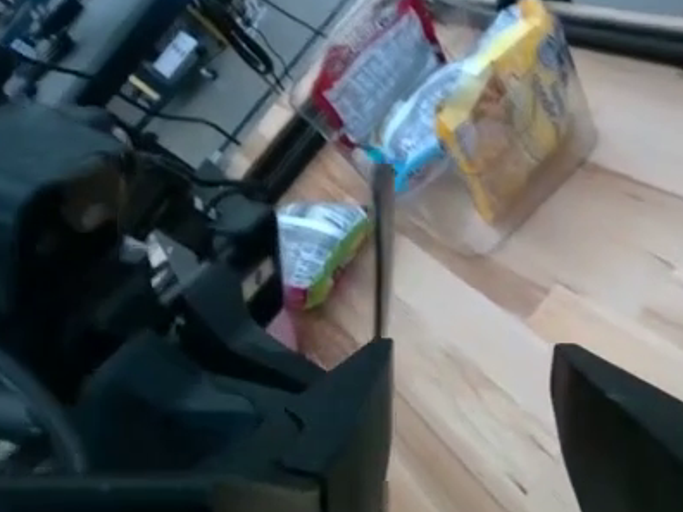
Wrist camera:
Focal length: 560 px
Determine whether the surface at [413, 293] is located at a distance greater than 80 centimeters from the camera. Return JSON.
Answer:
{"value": false}
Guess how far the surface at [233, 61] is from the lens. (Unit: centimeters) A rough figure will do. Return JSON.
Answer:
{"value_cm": 355}
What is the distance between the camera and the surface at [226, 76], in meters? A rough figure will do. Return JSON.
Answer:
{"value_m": 3.50}
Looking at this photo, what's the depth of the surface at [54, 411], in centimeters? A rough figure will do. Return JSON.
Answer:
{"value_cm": 16}
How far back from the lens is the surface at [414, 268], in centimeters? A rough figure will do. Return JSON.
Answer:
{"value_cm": 48}
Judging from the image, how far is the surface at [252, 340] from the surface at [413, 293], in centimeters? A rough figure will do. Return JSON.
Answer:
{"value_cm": 29}
